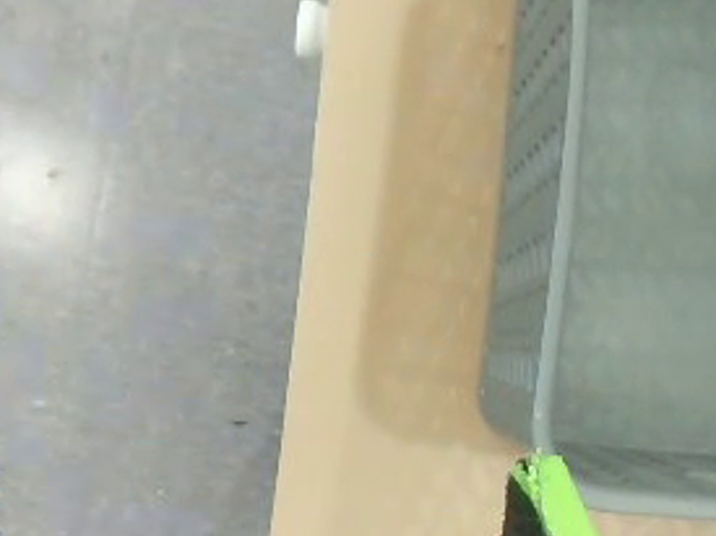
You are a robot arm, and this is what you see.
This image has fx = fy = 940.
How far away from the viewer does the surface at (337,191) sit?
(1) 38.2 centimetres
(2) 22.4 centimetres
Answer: 1
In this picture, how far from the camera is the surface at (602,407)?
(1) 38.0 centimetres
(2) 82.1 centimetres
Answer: 1
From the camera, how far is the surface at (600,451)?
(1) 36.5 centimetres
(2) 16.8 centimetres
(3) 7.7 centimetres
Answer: 1
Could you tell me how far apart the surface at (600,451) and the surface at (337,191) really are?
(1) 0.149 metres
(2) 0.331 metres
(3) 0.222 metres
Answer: 1
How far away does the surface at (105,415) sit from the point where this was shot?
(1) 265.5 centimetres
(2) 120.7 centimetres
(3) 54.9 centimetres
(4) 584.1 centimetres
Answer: 2
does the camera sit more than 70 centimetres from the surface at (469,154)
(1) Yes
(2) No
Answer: 2
